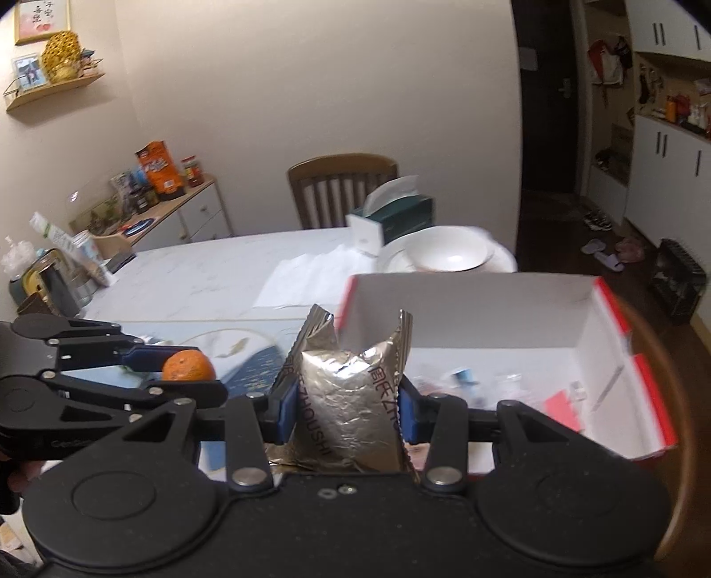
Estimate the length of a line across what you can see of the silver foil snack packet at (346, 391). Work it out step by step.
Real size ≈ 3.7 cm
Opposite edges: (299, 389), (397, 394)
Size in pixels = √((397 − 299)² + (394 − 389)²) = 98 px
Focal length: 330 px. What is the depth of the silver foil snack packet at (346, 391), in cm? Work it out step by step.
Distance = focal length × real size ÷ size in pixels = 330 × 3.7 ÷ 98 = 12.5 cm
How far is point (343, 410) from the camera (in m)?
0.117
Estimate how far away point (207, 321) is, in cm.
52.0
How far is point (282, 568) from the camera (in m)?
0.035
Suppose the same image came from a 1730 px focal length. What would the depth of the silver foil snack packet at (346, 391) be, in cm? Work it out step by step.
Distance = focal length × real size ÷ size in pixels = 1730 × 3.7 ÷ 98 = 65.3 cm
